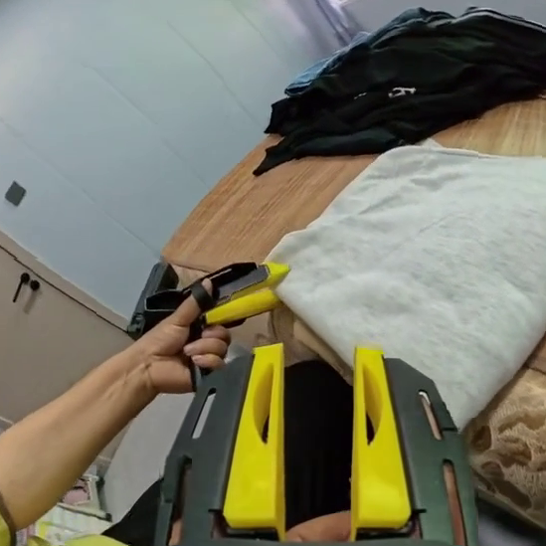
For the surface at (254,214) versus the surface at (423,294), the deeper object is the surface at (254,214).
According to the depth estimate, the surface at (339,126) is 32 inches from the camera.
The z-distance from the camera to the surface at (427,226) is 12 inches.
